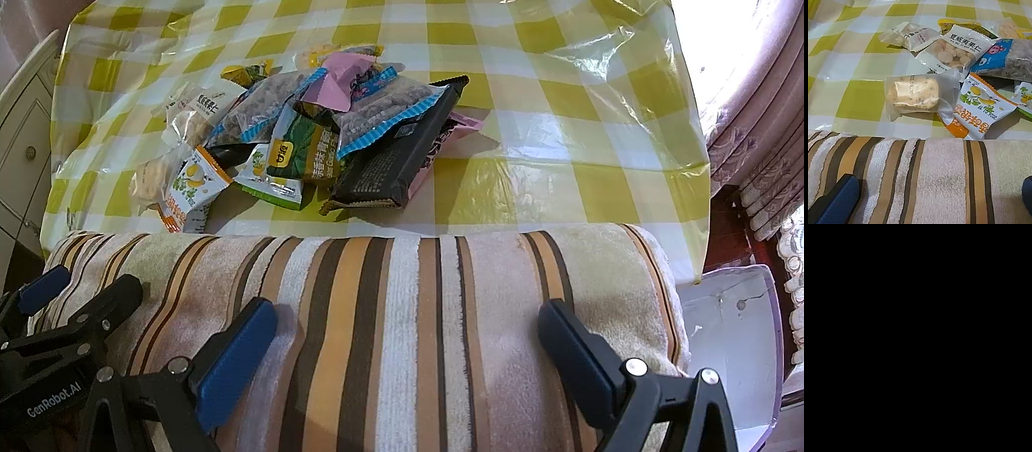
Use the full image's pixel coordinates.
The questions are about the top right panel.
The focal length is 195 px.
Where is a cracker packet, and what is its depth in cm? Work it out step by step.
Location: (912, 95)
Edge pixels: (884, 97), (958, 92)
Apparent span = sqrt((958 - 884)^2 + (97 - 92)^2) = 74 px
Physical span ≈ 7.8 cm
Distance from the camera = focal length * physical span / apparent span = 195 * 7.8 / 74 = 20.6 cm
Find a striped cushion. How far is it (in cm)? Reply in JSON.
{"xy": [944, 186], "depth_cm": 10.9}
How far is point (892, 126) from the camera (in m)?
0.202
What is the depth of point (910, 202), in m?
0.102
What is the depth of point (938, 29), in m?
0.296
